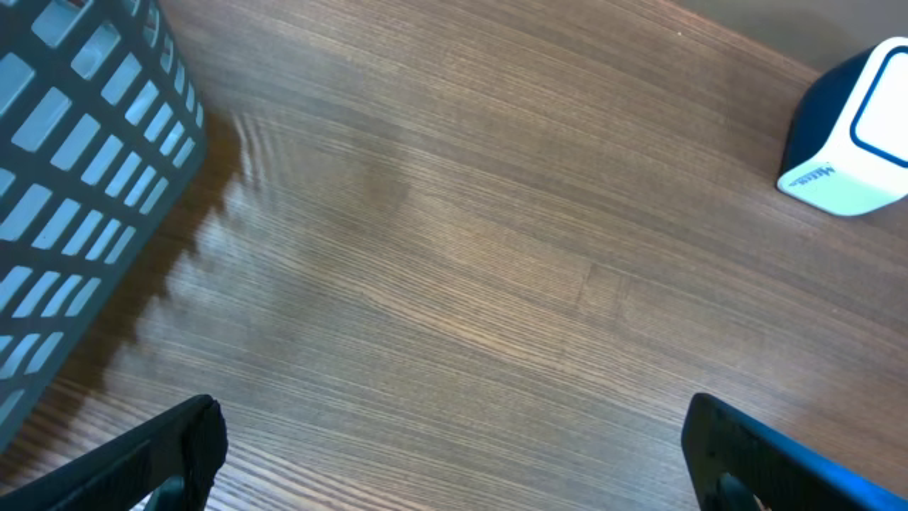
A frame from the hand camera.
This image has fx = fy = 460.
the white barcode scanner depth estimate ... 37.0 centimeters.
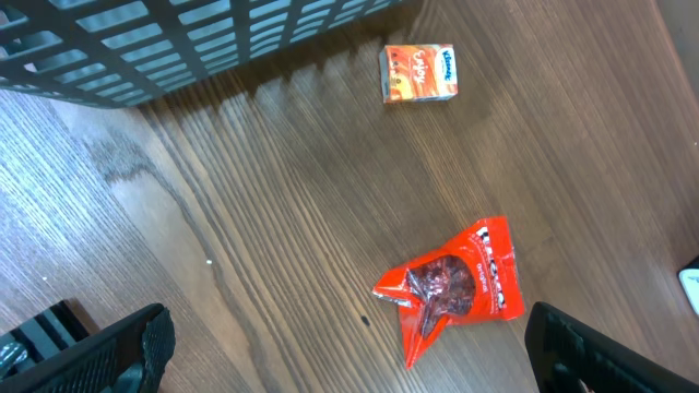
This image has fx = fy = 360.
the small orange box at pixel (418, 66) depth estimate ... 34.6 centimeters.
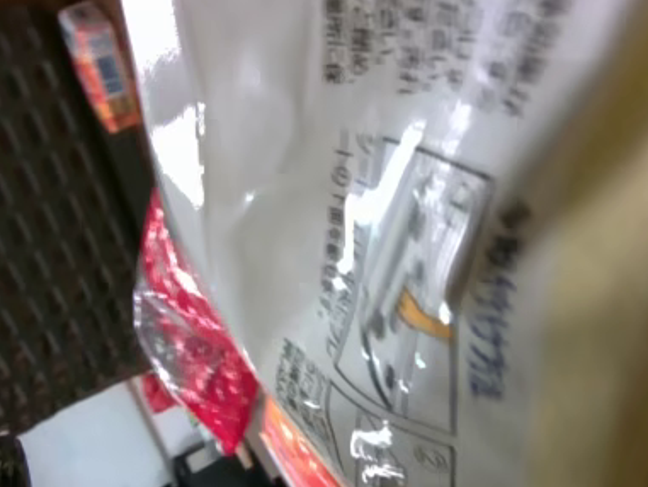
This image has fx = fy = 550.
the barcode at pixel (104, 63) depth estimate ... 35.7 centimeters.
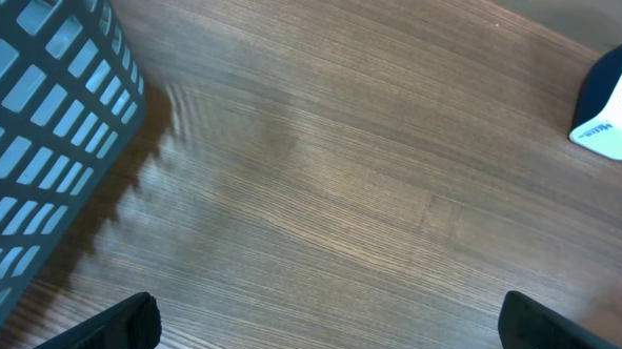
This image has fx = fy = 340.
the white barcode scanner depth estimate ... 37.0 centimeters.
